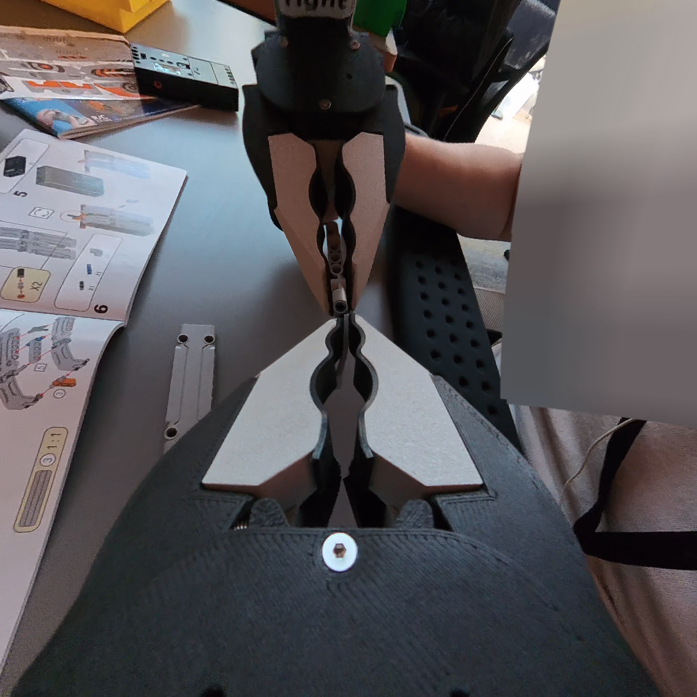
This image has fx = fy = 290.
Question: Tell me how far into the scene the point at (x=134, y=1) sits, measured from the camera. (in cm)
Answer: Roughly 35.7 cm from the viewpoint.

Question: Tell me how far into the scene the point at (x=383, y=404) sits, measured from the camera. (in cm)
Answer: 8.5 cm from the camera.

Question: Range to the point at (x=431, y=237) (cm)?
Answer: I'd say 33.6 cm.

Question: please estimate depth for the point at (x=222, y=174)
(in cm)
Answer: Roughly 30.5 cm.

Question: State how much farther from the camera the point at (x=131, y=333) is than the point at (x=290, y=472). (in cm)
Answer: I'd say 13.0 cm.

